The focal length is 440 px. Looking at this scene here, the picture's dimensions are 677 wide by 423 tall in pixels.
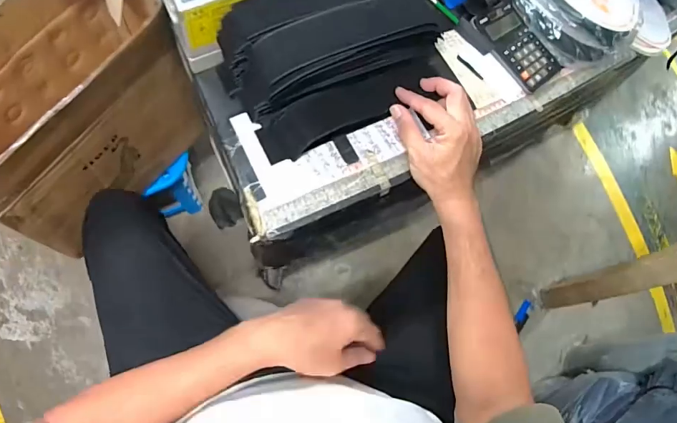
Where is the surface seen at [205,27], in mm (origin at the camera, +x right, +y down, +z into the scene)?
(-149, -210, 457)

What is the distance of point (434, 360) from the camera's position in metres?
0.649

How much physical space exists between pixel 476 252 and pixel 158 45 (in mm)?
528

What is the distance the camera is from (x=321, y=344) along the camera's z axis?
0.430 m

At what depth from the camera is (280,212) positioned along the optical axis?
493 millimetres

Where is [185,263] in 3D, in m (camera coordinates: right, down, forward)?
(-0.214, 0.077, 0.599)

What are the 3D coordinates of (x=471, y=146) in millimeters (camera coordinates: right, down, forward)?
(159, -72, 503)

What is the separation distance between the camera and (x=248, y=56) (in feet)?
1.505

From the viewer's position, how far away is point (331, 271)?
1.181 metres

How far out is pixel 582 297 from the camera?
1.277 meters

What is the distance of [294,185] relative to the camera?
50.4cm

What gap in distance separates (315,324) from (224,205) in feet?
0.908

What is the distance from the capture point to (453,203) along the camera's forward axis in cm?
49.9

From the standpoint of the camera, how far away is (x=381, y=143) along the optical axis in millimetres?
536
